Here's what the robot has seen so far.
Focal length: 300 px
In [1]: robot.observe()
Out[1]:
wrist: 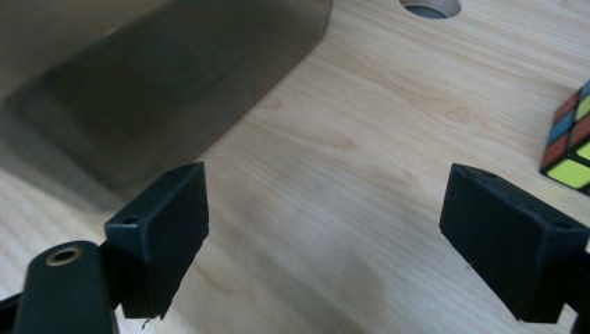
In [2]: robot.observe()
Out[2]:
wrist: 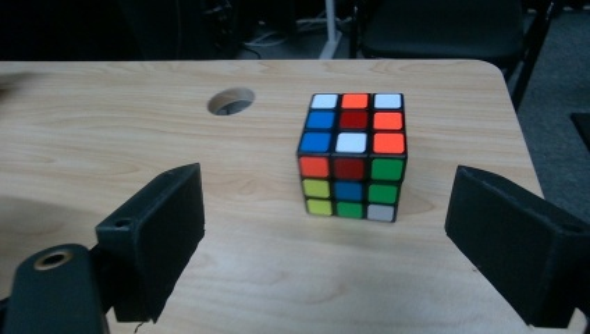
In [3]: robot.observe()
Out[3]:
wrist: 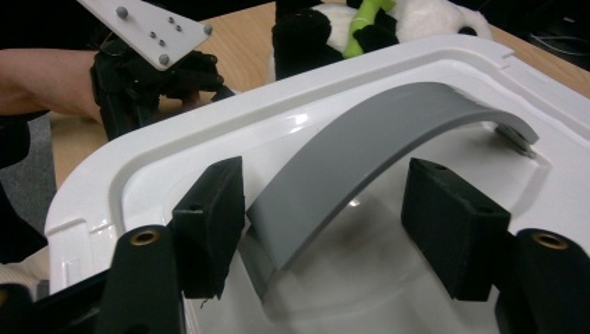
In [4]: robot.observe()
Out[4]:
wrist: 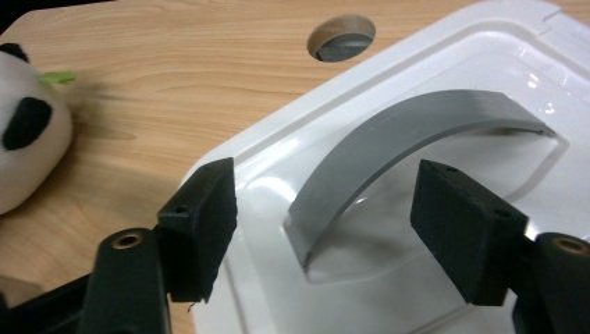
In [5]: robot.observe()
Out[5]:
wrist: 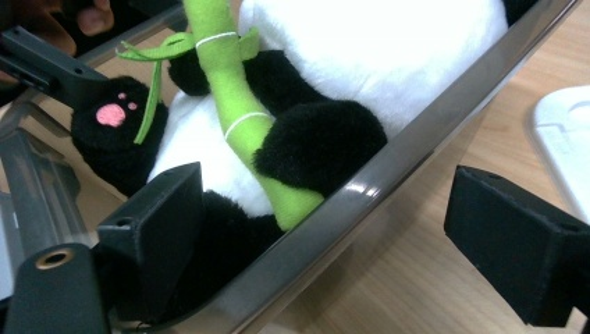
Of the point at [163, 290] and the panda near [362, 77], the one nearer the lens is the point at [163, 290].
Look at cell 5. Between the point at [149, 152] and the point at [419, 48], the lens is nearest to the point at [419, 48].
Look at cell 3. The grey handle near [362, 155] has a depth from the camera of 85 millimetres.
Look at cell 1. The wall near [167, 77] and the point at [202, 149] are 63 millimetres apart.
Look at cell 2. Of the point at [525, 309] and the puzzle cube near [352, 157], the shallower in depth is the point at [525, 309].
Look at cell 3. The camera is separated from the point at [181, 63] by 276 millimetres.
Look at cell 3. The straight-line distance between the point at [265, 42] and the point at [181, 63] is 187 millimetres.
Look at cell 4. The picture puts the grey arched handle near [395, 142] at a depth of 110 millimetres.
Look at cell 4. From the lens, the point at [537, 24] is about 161 millimetres away.
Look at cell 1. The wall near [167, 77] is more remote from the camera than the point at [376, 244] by 55 millimetres.
